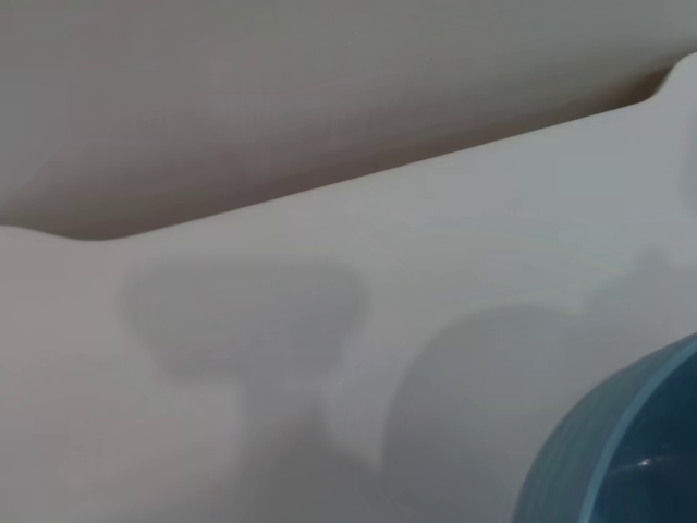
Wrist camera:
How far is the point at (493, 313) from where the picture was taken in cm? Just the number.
31
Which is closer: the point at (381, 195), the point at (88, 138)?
point at (88, 138)
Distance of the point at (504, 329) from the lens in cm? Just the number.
31
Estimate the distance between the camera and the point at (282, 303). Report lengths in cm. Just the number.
30
